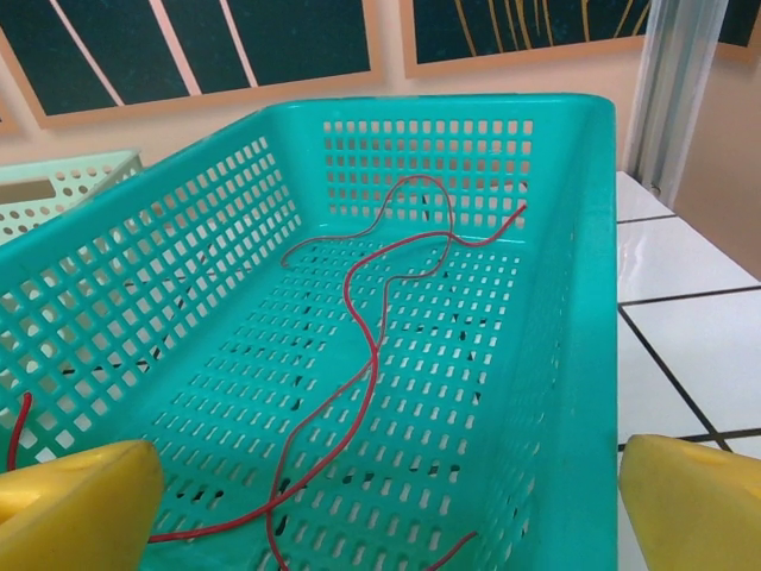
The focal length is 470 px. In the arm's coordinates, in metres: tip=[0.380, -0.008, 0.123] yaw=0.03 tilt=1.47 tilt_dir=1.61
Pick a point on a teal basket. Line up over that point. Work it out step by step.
Teal basket: at (157, 324)
Spot straight below the gripper: below the picture
Offset right in the picture ≈ -0.144 m
Offset up in the picture ≈ 0.164 m
Picture right, in the arm's axes = (cos(yaw), sin(yaw)) = (cos(0.03), sin(0.03)) = (1.000, 0.030)
Picture up, in the arm's axes = (-sin(yaw), cos(yaw)) = (-0.030, 1.000)
Move = offset right · picture right + offset up · picture up = -0.144 · (1.000, 0.030) + 0.164 · (-0.030, 1.000) = (-0.149, 0.160) m
Target = tip + move = (0.380, -0.008) + (-0.149, 0.160) = (0.231, 0.152) m
Length of the move = √((-0.149)² + 0.160²) = 0.219 m
Lined up to begin with (within 0.02 m)? 0.219 ≥ 0.02, so no
